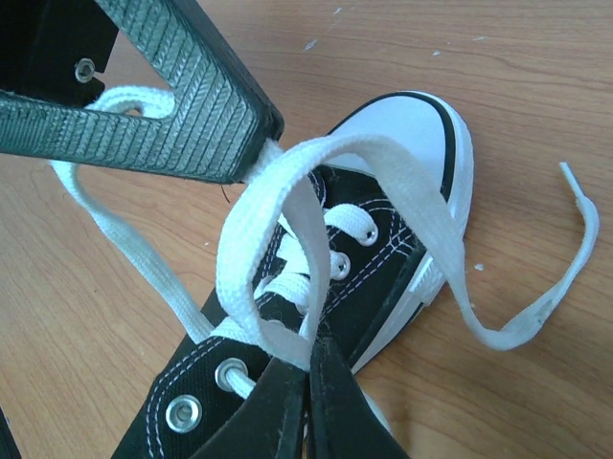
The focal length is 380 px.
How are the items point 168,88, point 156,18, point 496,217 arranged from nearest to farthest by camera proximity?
point 156,18
point 496,217
point 168,88

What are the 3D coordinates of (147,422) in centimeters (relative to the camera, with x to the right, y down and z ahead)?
(-4.6, 5.6, 10.8)

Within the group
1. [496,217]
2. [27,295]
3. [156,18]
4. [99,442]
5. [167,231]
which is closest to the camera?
[156,18]

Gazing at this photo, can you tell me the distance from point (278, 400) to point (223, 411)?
5.7cm

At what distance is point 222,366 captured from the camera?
0.368 feet

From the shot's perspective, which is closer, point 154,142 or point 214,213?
point 154,142

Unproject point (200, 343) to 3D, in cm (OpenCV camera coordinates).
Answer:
(-3.3, 3.6, 11.7)

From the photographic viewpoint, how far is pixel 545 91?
0.603ft

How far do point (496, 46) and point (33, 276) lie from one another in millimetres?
354

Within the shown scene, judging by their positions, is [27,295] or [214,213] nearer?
[214,213]

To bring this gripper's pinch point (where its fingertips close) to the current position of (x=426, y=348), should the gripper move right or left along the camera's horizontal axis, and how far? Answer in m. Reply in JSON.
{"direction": "right", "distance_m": 0.047}

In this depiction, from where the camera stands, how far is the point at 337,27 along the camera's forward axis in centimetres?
28.2

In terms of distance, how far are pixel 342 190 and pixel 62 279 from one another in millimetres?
229

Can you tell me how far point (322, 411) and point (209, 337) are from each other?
6.5 centimetres

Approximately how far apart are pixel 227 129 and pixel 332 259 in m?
0.07

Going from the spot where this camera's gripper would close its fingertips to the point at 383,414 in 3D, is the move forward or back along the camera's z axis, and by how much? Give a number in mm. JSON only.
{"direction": "forward", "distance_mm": 49}

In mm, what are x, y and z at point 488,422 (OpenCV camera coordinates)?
(64, 68, 130)

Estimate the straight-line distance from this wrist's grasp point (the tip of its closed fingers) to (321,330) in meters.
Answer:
0.04

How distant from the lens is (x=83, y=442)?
0.19m

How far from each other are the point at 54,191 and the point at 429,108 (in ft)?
1.09

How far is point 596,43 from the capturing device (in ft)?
0.61

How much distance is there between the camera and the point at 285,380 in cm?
7.1

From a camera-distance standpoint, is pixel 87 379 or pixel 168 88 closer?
pixel 87 379

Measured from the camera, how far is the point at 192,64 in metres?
0.06

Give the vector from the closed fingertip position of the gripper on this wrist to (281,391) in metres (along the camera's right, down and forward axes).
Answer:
(-0.006, -0.005, -0.028)

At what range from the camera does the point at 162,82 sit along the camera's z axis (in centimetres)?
35.2

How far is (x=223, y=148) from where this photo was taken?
6.5 cm
